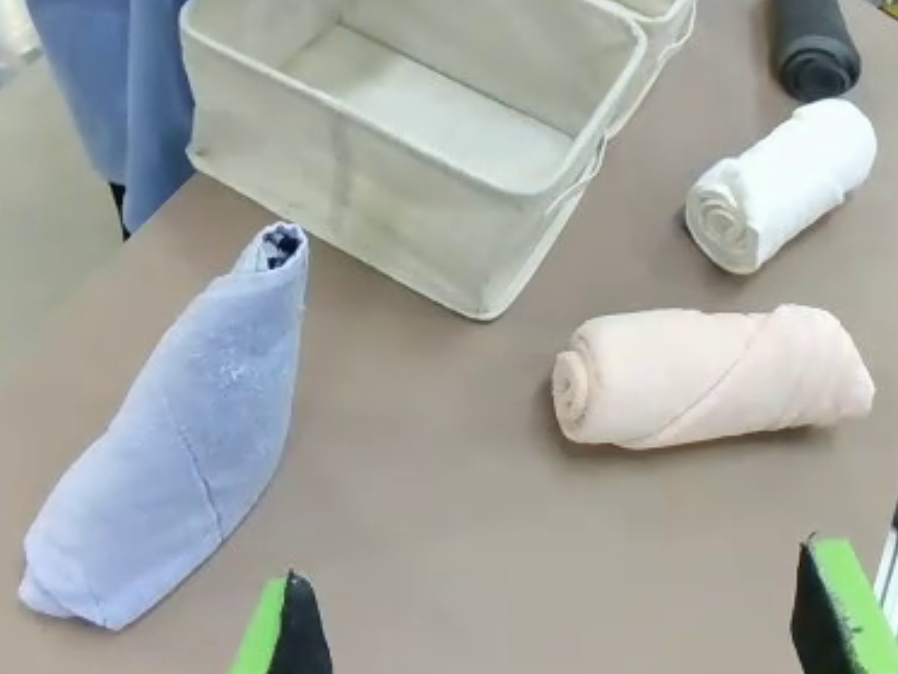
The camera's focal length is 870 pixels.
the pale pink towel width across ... 8 centimetres
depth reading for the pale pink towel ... 54 centimetres
